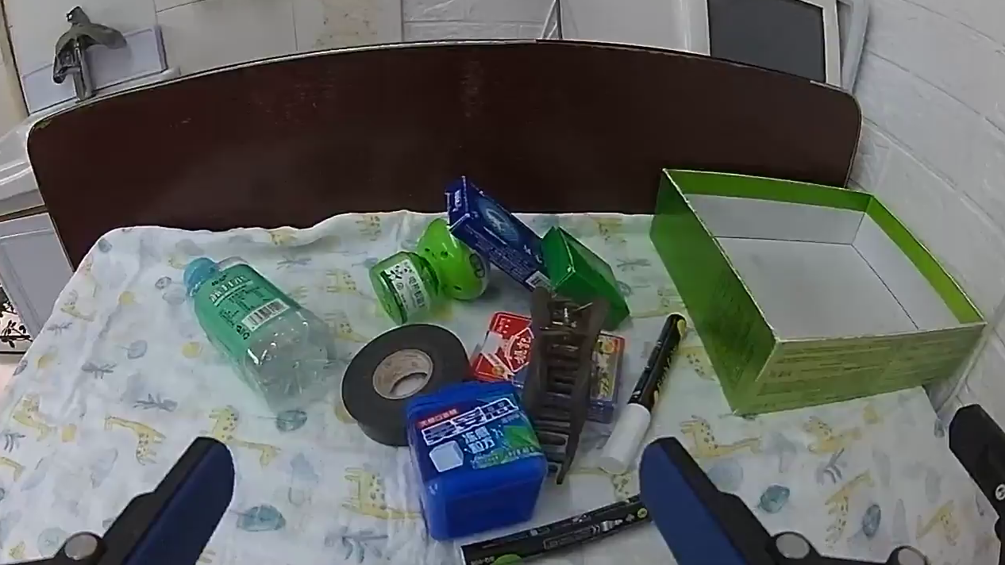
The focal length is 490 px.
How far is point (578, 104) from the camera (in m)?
0.345
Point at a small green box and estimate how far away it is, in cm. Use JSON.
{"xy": [813, 297], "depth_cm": 33.8}
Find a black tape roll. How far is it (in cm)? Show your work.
Pixel: (425, 359)
Endpoints: (358, 423), (444, 329)
Apparent span = √((444 - 358)² + (423 - 329)²) = 127 px
True span ≈ 7.4 cm
Depth = focal length · true span / apparent span = 490 · 7.4 / 127 = 28.6 cm
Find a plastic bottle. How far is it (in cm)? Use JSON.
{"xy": [275, 340], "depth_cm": 25.2}
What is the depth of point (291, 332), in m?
0.258
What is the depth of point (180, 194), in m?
0.385
